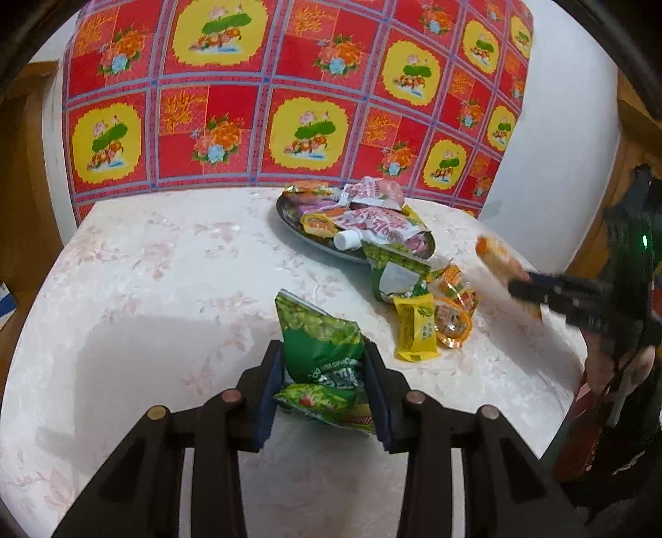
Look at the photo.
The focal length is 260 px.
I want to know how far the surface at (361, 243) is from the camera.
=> 19.0 cm.
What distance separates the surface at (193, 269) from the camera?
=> 17.8 cm.
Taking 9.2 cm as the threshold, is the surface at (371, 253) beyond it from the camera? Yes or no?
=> Yes.
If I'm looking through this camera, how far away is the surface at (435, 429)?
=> 5.8 cm.
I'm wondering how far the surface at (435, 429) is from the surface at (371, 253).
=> 13.6 cm.
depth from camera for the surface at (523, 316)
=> 21.9 cm.
